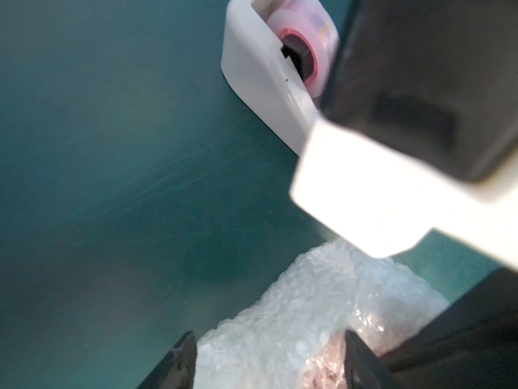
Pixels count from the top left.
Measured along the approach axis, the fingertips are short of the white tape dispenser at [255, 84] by 96 mm.
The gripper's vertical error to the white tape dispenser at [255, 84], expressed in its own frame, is 86 mm up.
